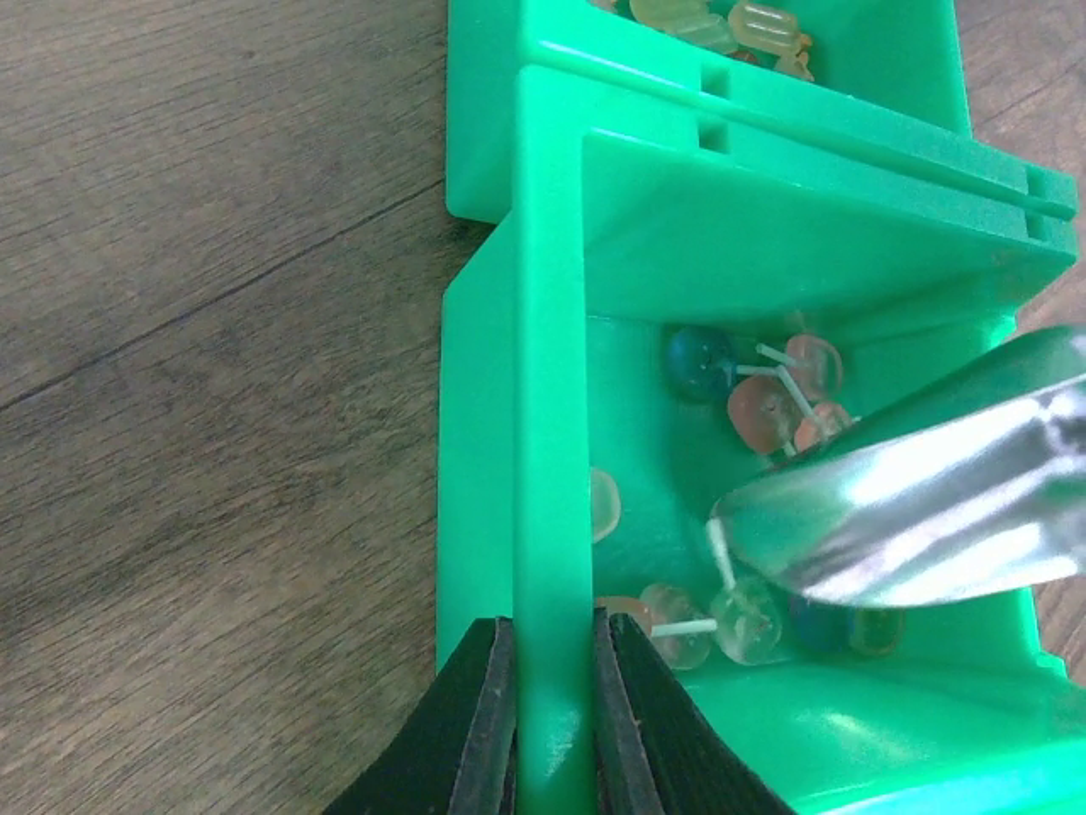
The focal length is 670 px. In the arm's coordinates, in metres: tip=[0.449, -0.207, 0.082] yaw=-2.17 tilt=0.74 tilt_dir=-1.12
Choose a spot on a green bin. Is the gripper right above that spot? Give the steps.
Green bin: at (543, 389)
Going straight down, the gripper lands at: (554, 655)
Error right in the image ≈ -0.005 m
Error up in the image ≈ 0.036 m
Image right, in the arm's axes = (cos(yaw), sin(yaw)) = (cos(-2.17), sin(-2.17)) = (-0.564, -0.826)
Image up, in the arm's axes = (-sin(yaw), cos(yaw)) = (0.826, -0.564)
Move = error right × image right + error up × image up = -0.005 × (-0.564, -0.826) + 0.036 × (0.826, -0.564) = (0.033, -0.016) m
Target = tip + move = (0.449, -0.207) + (0.033, -0.016) = (0.482, -0.223) m
Distance to move = √(0.033² + (-0.016)²) = 0.037 m
Lined up (within 0.02 m)? 0.037 ≥ 0.02, so no
